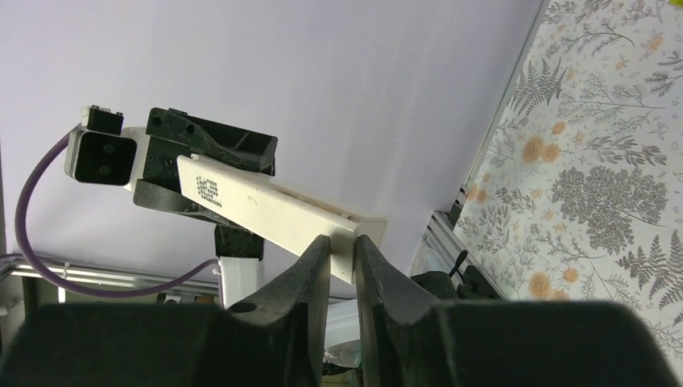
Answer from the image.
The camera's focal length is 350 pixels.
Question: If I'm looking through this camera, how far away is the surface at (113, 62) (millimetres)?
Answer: 626

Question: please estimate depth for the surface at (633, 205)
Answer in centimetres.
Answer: 40.0

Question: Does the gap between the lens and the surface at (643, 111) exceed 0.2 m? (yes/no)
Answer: Yes

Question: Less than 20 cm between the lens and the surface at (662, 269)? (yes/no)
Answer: No

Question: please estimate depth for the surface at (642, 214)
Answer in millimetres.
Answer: 388

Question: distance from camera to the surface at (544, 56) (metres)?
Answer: 0.583

